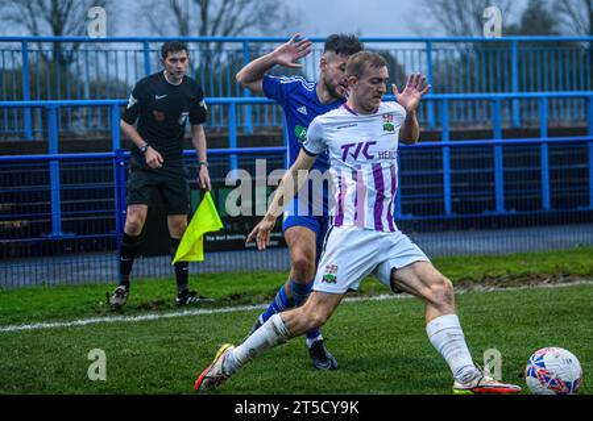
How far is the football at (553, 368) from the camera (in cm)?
597.3
